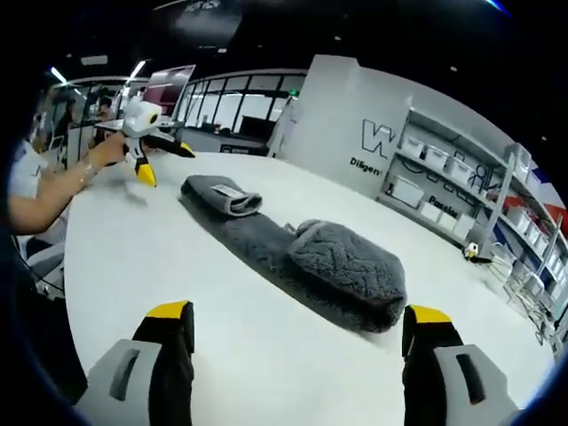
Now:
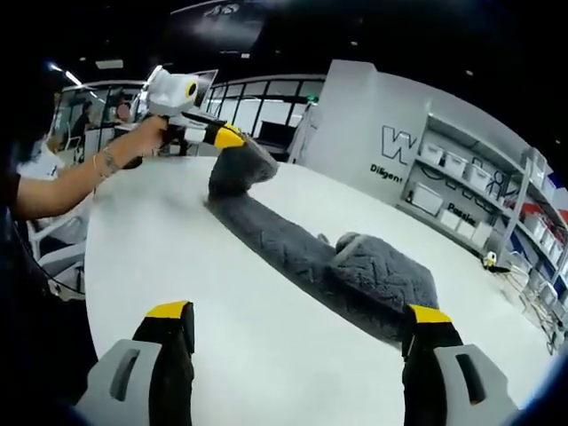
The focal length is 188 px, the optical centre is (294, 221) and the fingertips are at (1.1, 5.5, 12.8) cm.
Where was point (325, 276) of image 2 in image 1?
[285, 263]
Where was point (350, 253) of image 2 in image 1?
[308, 239]
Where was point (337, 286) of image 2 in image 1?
[297, 273]
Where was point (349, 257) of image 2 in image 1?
[307, 243]
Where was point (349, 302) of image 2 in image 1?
[308, 288]
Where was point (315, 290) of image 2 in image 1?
[276, 278]
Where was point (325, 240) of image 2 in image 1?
[291, 230]
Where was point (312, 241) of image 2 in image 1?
[276, 230]
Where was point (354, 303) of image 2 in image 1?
[313, 290]
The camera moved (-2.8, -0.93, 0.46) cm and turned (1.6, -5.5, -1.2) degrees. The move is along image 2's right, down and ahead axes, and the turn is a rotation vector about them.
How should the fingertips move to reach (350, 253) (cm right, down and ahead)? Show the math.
Same point in image 1: (308, 239)
Lens distortion: too large to triangulate
Depth by eye ≈ 20.6 cm
Right of the camera ≈ 6.4 cm
Down from the camera ≈ 3.6 cm
Offset = (right, down, depth) - fingertips = (6.4, 3.6, 20.6) - (1.1, 5.5, 12.8) = (5.3, -1.9, 7.8) cm
Between the fingers? no
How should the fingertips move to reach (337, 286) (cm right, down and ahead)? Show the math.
Same point in image 1: (297, 273)
Lens distortion: too large to triangulate
Depth by eye ≈ 20.3 cm
Right of the camera ≈ 5.0 cm
Down from the camera ≈ 7.5 cm
Offset = (right, down, depth) - fingertips = (5.0, 7.5, 20.3) - (1.1, 5.5, 12.8) = (3.9, 2.0, 7.5) cm
Between the fingers? no
